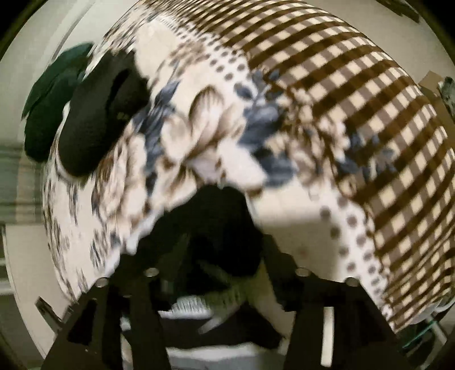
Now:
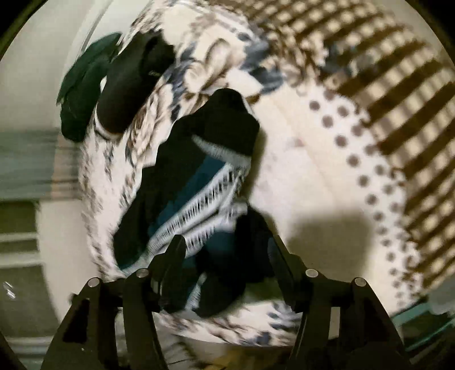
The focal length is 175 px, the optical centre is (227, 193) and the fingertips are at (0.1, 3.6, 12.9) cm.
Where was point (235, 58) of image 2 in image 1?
[231, 124]
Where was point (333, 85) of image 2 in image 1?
[349, 190]
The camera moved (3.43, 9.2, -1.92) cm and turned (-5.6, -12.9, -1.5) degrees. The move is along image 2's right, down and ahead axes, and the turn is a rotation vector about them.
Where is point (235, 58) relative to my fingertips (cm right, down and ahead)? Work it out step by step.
In image 1: (231, 124)
Lens distortion: too large to triangulate
Depth by eye ~ 18.4 cm
Right of the camera ~ 1.1 cm
Down from the camera ~ -18.3 cm
From the fingertips = (right, down, depth) - fingertips = (1.1, -18.3, 18.4) - (0.1, 3.6, 12.9) = (1.0, -21.9, 5.5) cm
Is that point where the fingertips would close? no
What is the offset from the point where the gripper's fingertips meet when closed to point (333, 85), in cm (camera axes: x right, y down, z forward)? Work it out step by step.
In image 1: (349, 190)
Lens distortion: too large to triangulate
Depth by eye ~ 12.0 cm
Right of the camera ~ 10.2 cm
Down from the camera ~ -10.3 cm
From the fingertips = (right, down, depth) - fingertips = (10.2, -10.3, 12.0) - (0.1, 3.6, 12.9) = (10.1, -13.9, -0.9) cm
Is that point where the fingertips would close? no
